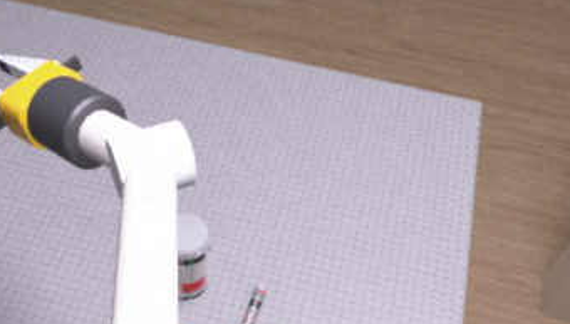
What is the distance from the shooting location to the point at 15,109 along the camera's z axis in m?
0.62

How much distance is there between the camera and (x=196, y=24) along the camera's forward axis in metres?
2.58

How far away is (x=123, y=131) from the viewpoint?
1.891ft

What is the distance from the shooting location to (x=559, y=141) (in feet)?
7.84

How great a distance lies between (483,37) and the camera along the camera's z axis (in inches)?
106.16
